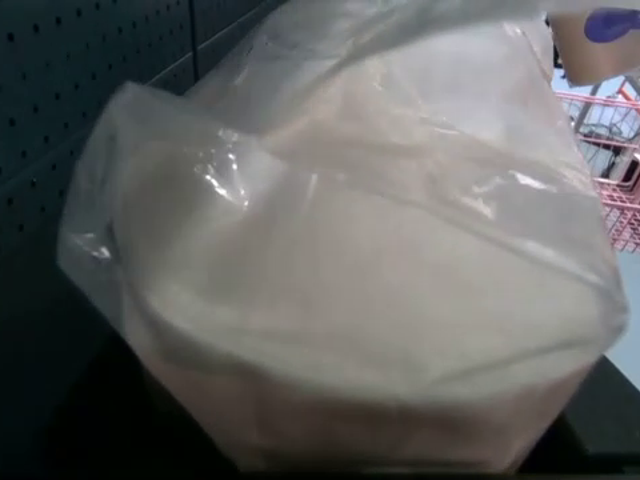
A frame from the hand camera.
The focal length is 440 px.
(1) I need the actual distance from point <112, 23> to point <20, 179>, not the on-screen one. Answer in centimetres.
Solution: Close to 17.4 cm.
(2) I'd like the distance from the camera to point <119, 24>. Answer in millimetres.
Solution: About 399 mm from the camera.
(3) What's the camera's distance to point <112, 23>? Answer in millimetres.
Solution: Roughly 390 mm.
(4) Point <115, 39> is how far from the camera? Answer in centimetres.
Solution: 39.7 cm from the camera.
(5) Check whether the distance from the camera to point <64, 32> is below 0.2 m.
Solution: No.
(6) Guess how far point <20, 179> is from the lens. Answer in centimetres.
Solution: 31.2 cm or so.
